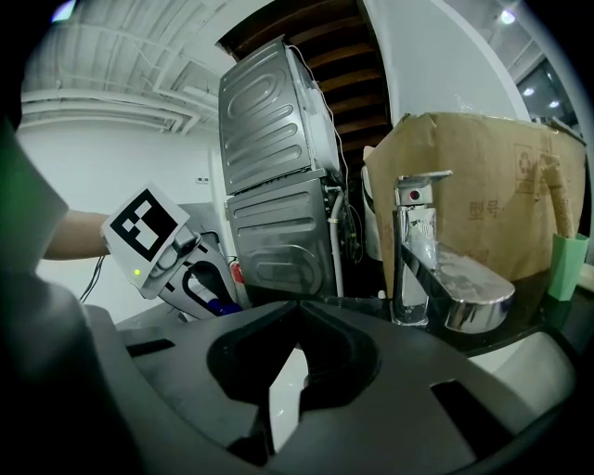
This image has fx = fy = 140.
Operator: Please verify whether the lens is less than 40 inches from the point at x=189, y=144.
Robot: no
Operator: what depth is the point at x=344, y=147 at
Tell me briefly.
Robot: Maybe 65.3 inches.
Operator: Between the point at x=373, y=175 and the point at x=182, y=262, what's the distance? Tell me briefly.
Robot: Somewhere around 19.4 inches.
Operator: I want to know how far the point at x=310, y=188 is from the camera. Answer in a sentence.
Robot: I'd estimate 18.9 inches.
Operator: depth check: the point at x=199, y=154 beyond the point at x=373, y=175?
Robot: yes
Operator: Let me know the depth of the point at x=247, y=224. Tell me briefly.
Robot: Close to 25.2 inches.
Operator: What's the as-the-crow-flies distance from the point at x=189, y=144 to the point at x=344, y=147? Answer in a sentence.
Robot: The distance is about 88.9 inches.
